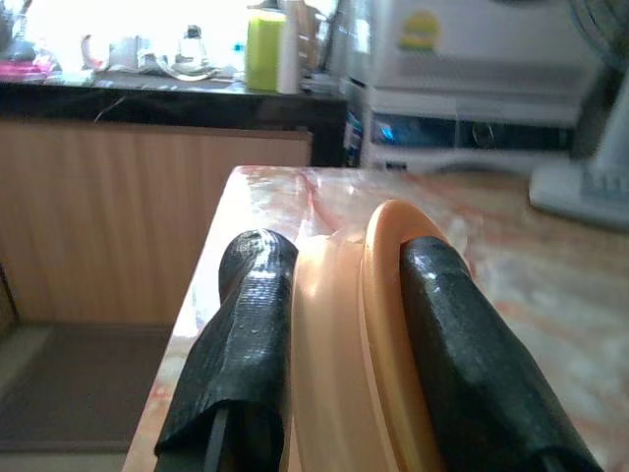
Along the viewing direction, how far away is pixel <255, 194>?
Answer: 0.616m.
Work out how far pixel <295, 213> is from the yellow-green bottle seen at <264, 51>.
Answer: 0.649m.
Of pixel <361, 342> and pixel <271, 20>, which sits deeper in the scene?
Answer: Pixel <271, 20>.
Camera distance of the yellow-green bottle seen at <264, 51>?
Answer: 1.021m.
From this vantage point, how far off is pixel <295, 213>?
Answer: 0.557m.
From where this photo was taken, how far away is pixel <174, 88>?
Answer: 0.990m.
